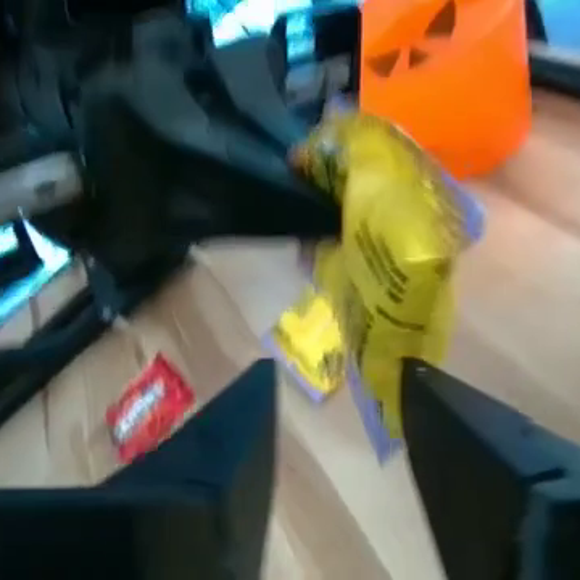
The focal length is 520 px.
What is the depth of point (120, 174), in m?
0.154
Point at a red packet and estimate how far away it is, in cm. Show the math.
Location: (149, 410)
Edges: (116, 444), (180, 376)
Size in pixels = √((180 − 116)² + (444 − 376)²) = 93 px
Actual size ≈ 7.6 cm
Depth = focal length × actual size / size in pixels = 520 × 7.6 / 93 = 42.5 cm
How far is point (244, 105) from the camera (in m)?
0.159
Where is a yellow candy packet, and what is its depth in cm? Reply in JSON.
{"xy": [413, 219], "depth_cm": 10.4}
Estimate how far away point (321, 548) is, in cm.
31.0
